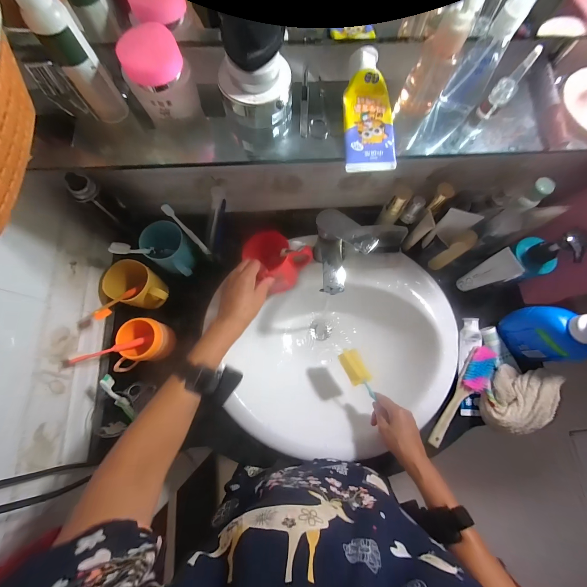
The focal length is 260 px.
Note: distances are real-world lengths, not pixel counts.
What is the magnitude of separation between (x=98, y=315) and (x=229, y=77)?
1.245 ft

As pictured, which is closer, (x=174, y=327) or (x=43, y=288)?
(x=43, y=288)

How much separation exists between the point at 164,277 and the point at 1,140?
445 mm

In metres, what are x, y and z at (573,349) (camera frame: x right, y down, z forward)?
(0.476, 0.095, 0.438)

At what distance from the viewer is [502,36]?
9.04 inches

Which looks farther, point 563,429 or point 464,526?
point 563,429

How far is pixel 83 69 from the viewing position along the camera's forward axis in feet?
0.737

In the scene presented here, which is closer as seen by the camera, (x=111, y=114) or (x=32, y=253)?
(x=111, y=114)

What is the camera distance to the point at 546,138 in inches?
11.27

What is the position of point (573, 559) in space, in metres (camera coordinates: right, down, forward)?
(1.346, 1.277, 1.240)

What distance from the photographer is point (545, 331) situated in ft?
1.515

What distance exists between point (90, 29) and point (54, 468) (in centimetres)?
55.4

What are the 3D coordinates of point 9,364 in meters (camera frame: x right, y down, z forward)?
(-0.362, 0.091, 0.328)

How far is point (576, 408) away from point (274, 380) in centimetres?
154.8

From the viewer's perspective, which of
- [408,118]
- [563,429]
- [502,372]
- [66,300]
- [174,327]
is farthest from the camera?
[563,429]

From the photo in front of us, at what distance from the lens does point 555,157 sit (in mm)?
438

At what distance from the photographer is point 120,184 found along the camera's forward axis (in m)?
0.441

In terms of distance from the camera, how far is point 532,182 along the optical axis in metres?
0.476

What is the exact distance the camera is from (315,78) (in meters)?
0.302

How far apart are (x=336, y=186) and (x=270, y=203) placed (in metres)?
0.138

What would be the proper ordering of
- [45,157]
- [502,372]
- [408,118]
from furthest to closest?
[502,372]
[45,157]
[408,118]

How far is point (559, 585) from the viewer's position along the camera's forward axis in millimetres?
1269

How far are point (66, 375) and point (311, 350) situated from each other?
499mm
